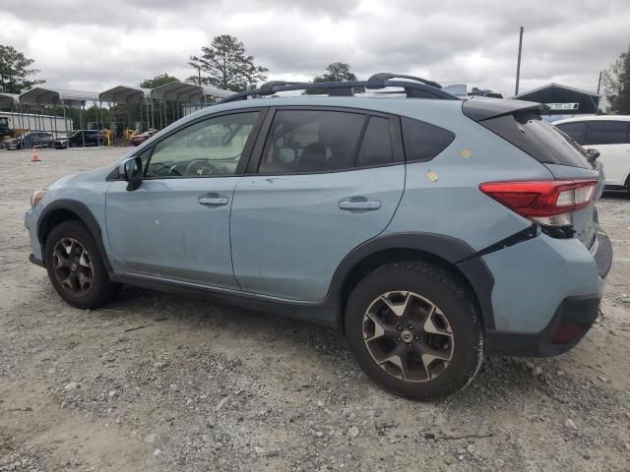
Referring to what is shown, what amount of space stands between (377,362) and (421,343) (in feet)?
0.92

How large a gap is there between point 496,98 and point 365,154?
3.24 feet

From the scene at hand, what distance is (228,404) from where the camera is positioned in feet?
8.91

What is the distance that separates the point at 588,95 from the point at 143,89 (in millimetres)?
33207

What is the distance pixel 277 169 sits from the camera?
9.84 ft

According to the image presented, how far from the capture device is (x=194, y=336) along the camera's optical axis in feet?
11.6

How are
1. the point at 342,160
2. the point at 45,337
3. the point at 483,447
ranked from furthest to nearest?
1. the point at 45,337
2. the point at 342,160
3. the point at 483,447

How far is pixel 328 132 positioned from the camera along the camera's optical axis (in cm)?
291

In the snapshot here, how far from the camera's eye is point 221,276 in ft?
10.5

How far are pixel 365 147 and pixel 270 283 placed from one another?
38.7 inches

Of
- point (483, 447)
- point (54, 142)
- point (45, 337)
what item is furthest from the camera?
point (54, 142)

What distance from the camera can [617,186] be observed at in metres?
9.97

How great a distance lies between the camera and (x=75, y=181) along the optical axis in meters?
3.92

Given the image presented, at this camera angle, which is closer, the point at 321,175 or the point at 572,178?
the point at 572,178

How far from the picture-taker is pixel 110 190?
365cm

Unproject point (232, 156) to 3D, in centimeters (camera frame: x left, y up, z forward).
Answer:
(52, 50, 320)

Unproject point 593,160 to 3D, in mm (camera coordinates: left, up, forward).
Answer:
(-1678, 454, 3033)

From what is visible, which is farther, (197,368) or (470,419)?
(197,368)

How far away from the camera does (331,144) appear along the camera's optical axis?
2873 mm

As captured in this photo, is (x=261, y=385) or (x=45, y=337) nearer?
(x=261, y=385)

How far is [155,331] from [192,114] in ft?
5.13

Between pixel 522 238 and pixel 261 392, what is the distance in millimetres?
1616

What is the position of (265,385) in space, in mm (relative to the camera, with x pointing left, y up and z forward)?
(287, -867, 2902)
